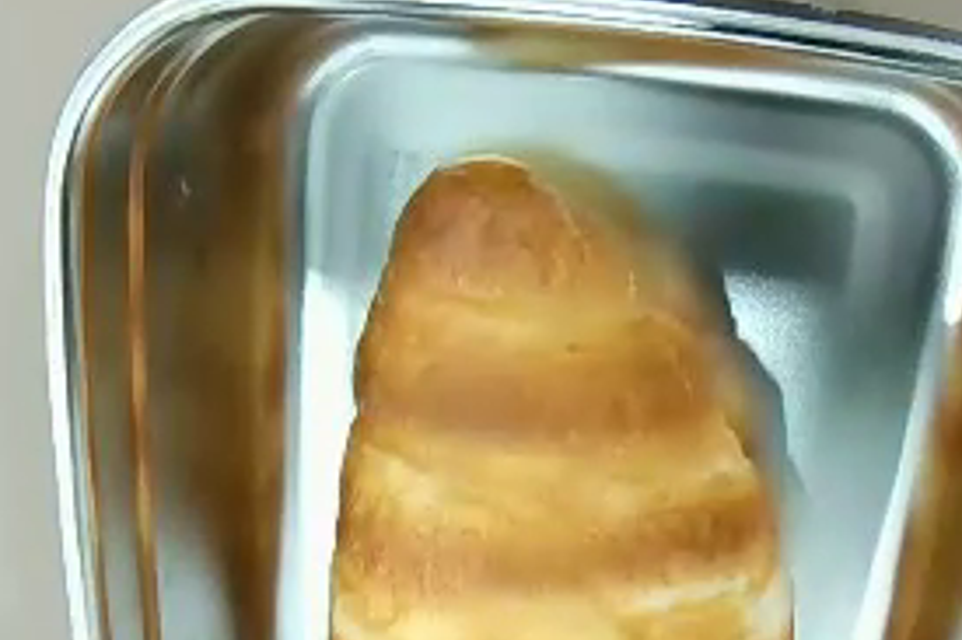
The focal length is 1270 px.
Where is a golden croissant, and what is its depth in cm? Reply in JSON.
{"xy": [561, 561], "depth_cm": 16.3}
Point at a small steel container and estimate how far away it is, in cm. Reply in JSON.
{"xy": [113, 208], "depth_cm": 14.8}
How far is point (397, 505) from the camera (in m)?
0.167
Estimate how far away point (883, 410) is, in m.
0.184
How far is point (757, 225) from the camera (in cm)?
17.7
